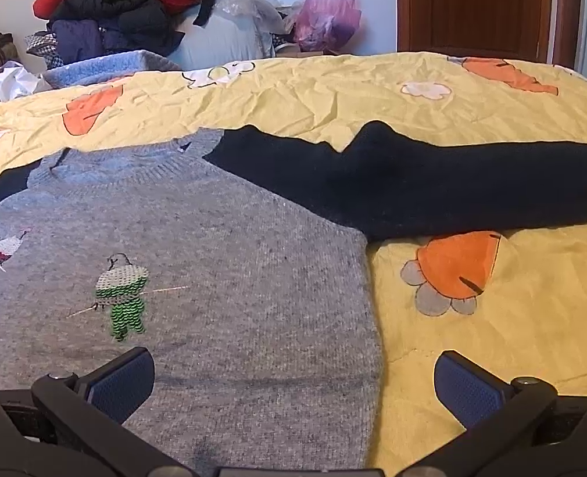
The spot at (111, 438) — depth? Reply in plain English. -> Around 0.064 m.
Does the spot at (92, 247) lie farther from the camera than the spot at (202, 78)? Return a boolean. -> false
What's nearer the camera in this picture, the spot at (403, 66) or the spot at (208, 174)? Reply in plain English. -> The spot at (208, 174) is nearer.
